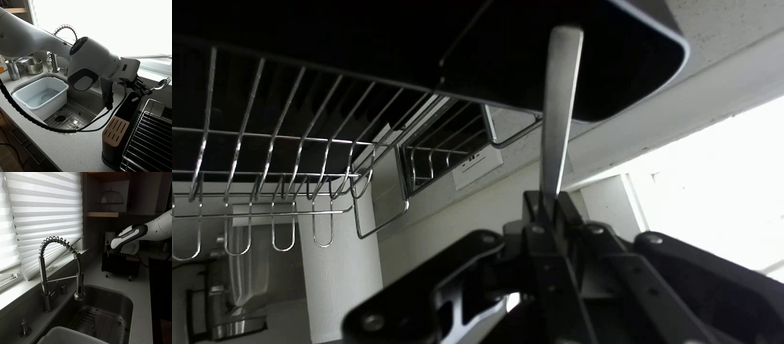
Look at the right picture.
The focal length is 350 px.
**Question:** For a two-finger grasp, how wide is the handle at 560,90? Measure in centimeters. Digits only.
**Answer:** 1.1

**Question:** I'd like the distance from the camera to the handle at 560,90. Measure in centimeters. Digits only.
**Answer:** 13.2

